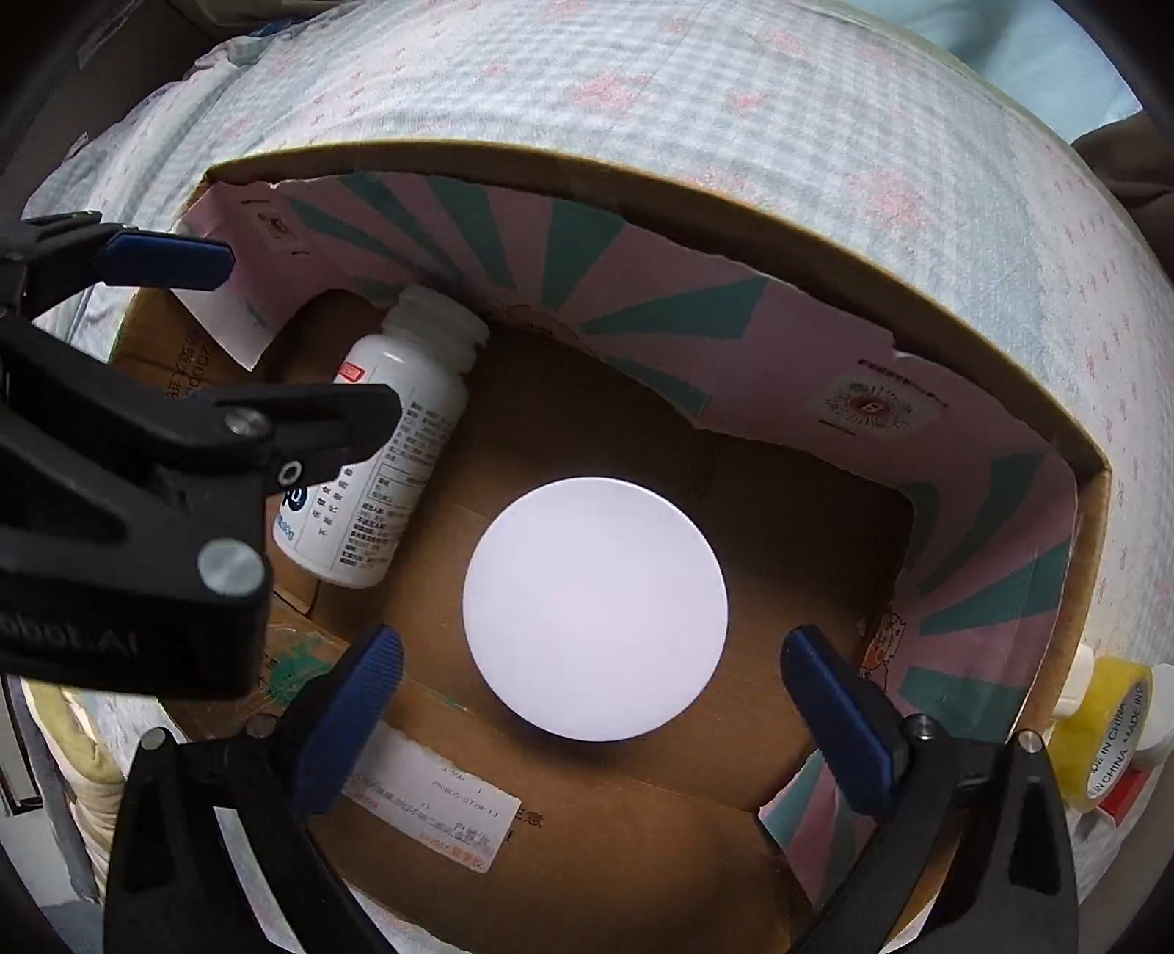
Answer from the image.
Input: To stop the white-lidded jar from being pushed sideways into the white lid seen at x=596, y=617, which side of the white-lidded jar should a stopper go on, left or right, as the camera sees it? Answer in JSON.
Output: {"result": "right"}
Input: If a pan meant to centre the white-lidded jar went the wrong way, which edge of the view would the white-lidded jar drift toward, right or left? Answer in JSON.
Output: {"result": "left"}
